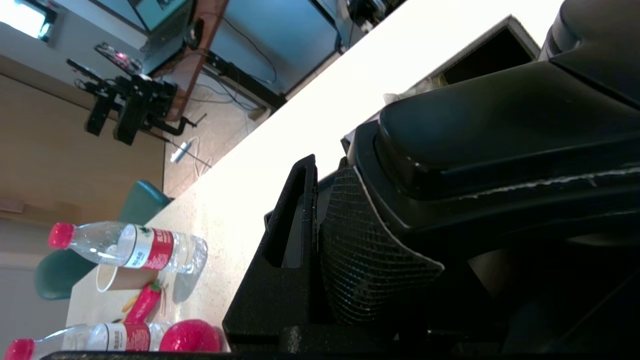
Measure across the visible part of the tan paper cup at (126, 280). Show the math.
Physical size ≈ 9.2 cm
Edges: (96, 277), (147, 283)
Size in pixels = √((147 - 96)² + (283 - 277)²) = 51 px
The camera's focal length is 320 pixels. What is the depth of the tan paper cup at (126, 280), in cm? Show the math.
Distance from the camera = focal length × physical size / size in pixels = 320 × 9.2 / 51 = 57.7 cm
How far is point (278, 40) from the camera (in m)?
1.709
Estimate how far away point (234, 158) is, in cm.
59.0
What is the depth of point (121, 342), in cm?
44.1
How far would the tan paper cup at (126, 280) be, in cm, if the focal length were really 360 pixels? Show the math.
Distance from the camera = focal length × physical size / size in pixels = 360 × 9.2 / 51 = 64.9 cm
